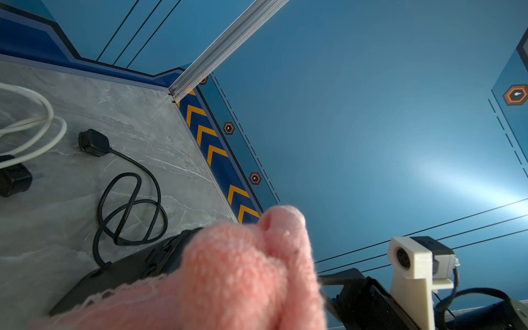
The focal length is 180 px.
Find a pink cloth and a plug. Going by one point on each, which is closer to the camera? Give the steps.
Pink cloth: at (244, 281), depth ≈ 5.7 cm
Plug: at (94, 143), depth ≈ 33.7 cm
Comparison: 5.7 < 33.7
Closer: pink cloth
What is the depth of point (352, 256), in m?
0.61
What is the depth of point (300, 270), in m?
0.07
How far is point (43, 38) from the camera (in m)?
0.35
